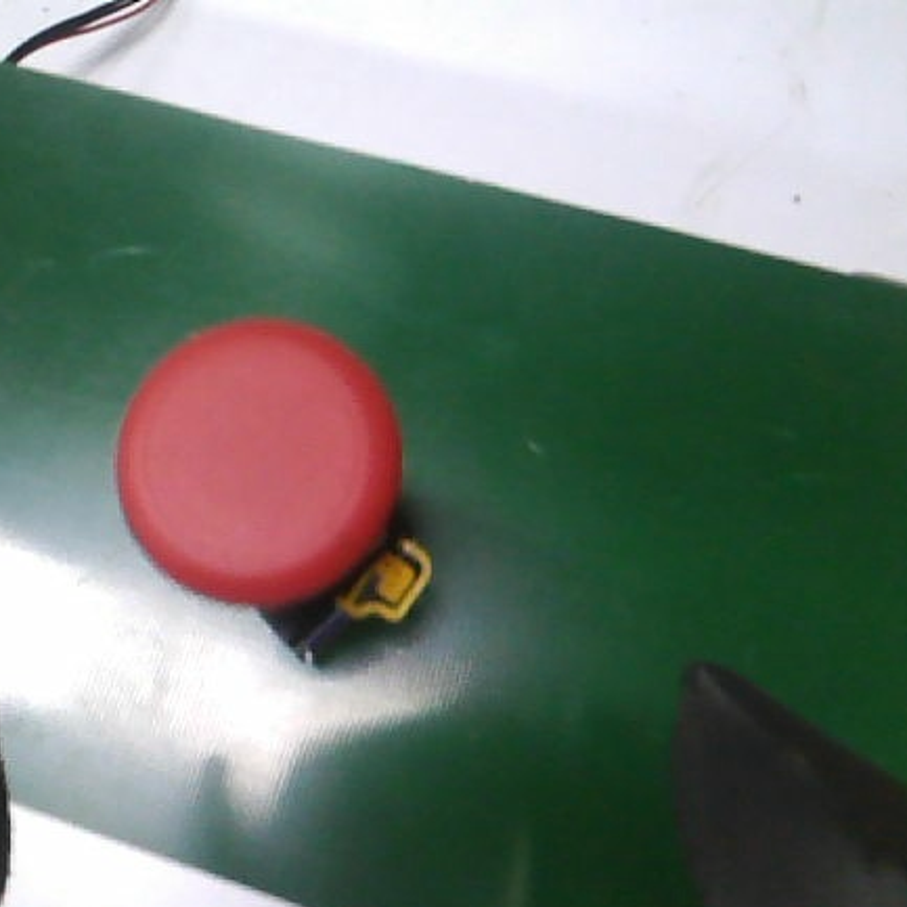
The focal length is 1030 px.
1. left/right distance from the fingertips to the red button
Left by 12 mm.
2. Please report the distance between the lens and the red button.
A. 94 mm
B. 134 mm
B.
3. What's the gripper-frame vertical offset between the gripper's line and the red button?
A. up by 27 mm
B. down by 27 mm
A.
